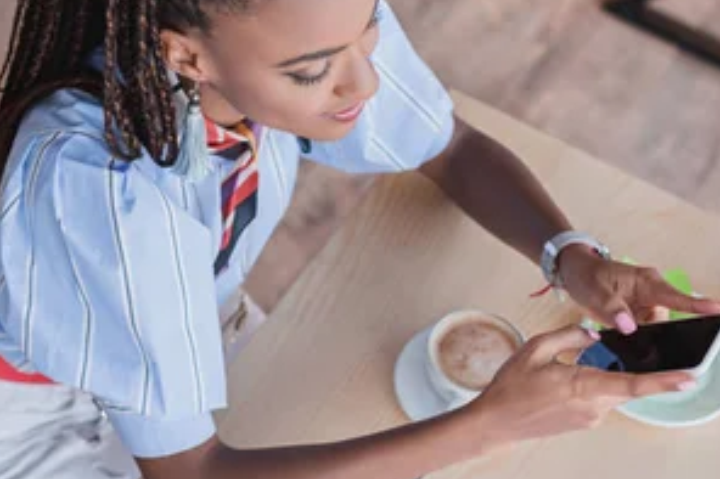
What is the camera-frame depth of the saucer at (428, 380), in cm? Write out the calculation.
Opposite edges: (416, 333), (455, 410)
Physical size parallel to the image plane ~ 7.5 cm
Size in the image = sqrt((455 - 416)**2 + (410 - 333)**2) = 86 px
Focal length ~ 1510 px
Depth = focal length * physical size / size in the image = 1510 * 7.5 / 86 = 131.7 cm
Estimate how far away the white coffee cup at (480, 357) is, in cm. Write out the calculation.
Opposite edges: (495, 316), (435, 387)
Physical size parallel to the image plane ~ 8.0 cm
Size in the image = sqrt((495 - 435)**2 + (387 - 316)**2) = 93 px
Depth = focal length * physical size / size in the image = 1510 * 8.0 / 93 = 129.9 cm
